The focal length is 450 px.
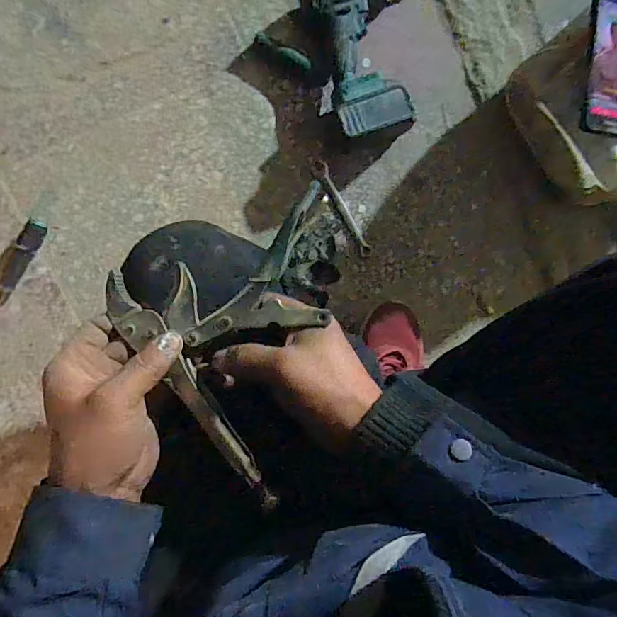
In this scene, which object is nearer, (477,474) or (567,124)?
(477,474)

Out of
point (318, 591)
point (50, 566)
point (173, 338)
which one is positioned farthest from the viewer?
point (173, 338)

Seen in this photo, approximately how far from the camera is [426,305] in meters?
0.71

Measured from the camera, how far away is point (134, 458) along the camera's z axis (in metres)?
0.32

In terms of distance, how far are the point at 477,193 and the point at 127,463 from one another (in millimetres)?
618

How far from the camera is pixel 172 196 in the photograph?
687 millimetres

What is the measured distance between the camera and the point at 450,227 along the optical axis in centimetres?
70.4

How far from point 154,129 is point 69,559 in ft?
1.93

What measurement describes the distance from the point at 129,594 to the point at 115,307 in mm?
207

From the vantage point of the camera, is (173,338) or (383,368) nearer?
(173,338)

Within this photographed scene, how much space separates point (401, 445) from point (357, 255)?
0.45 metres

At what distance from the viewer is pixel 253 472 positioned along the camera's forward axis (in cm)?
34.7

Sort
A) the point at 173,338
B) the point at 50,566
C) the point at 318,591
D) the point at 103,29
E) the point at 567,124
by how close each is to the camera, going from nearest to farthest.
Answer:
1. the point at 318,591
2. the point at 50,566
3. the point at 173,338
4. the point at 567,124
5. the point at 103,29

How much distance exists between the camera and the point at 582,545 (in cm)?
24.9

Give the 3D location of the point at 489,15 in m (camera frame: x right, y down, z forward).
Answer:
(0.279, -0.448, 0.681)

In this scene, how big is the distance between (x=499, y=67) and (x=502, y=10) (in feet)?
0.29

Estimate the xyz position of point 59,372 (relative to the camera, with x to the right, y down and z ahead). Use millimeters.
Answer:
(-176, 46, 322)

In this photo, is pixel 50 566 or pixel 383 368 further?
pixel 383 368

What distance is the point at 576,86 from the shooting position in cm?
55.8

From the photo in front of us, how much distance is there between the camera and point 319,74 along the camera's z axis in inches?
26.64

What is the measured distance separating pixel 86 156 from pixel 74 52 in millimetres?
147

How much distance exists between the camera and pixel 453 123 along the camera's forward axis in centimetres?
69.0

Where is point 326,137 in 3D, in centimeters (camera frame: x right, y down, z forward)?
(2.8, -26.0, 68.6)
